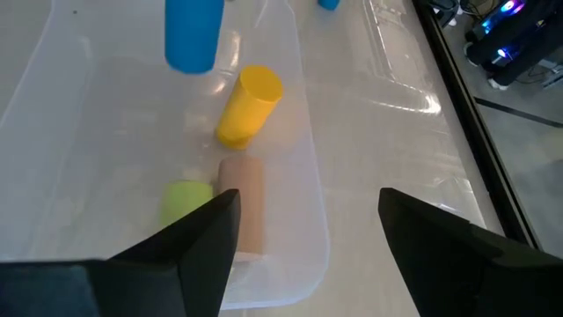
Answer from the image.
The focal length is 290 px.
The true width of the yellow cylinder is 3 cm.
